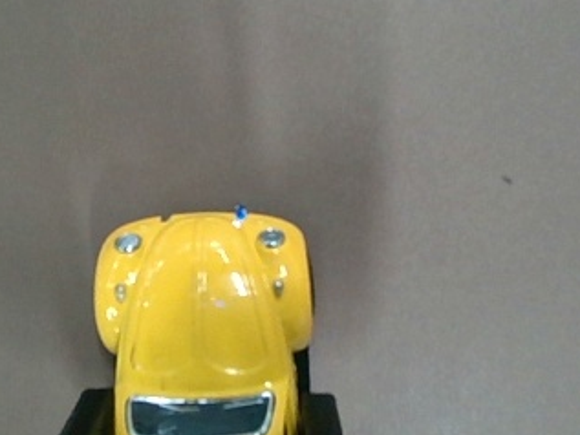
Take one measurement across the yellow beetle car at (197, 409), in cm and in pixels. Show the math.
Real span ≈ 3.6 cm
Opposite edges: (116, 409), (297, 409)
Span in pixels = 297 − 116 = 181 px
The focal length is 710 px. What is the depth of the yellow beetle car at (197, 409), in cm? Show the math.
Distance = focal length × real span / span in pixels = 710 × 3.6 / 181 = 14.1 cm
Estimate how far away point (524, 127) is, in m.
0.165
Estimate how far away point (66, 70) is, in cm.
16.5
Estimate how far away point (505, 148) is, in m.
0.166
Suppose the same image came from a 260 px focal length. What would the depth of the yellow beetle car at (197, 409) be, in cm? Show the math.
Distance = focal length × real span / span in pixels = 260 × 3.6 / 181 = 5.2 cm
